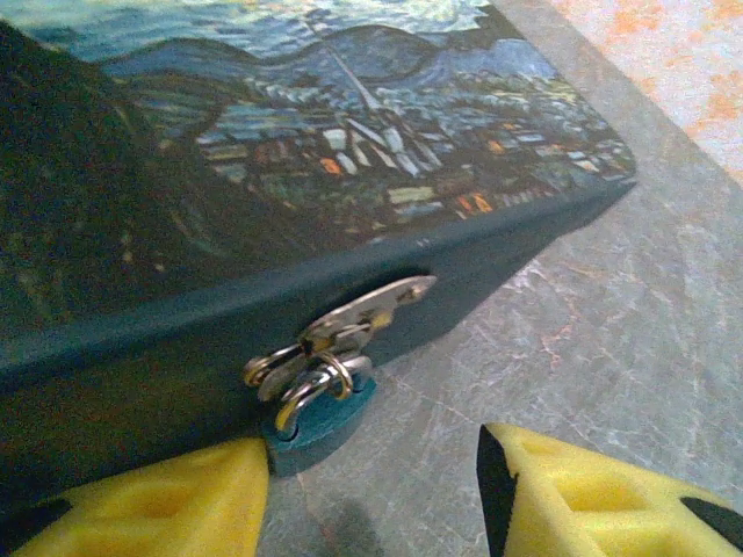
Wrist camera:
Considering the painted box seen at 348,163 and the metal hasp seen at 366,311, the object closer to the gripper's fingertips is the metal hasp.
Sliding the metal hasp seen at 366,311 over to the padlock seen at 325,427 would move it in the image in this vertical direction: down.
